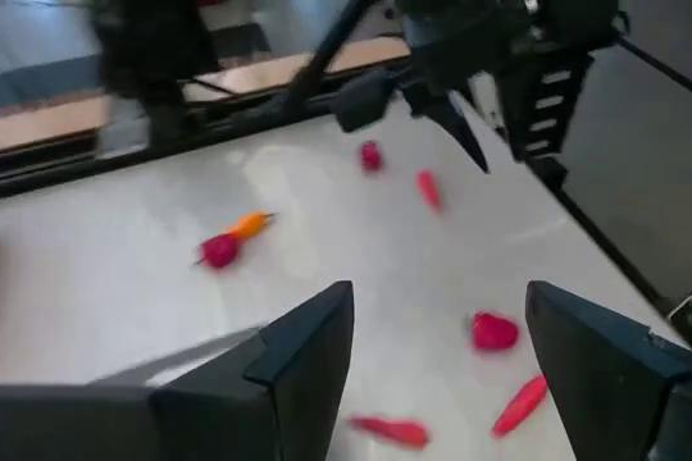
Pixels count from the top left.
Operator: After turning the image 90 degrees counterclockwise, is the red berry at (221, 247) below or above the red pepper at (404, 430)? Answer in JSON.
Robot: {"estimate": "below"}
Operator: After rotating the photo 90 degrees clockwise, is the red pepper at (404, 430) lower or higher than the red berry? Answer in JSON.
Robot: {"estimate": "lower"}
